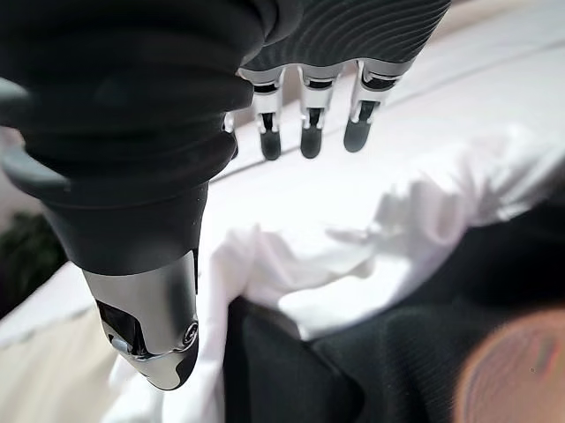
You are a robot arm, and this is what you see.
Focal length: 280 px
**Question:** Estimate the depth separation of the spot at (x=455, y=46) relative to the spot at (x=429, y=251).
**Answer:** 561 mm

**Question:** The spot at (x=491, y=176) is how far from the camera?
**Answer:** 187 mm

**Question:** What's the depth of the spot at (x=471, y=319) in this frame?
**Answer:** 147 mm

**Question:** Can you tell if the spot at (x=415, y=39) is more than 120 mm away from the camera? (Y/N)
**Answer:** N

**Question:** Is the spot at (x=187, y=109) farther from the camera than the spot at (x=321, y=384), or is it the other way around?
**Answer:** The spot at (x=321, y=384)

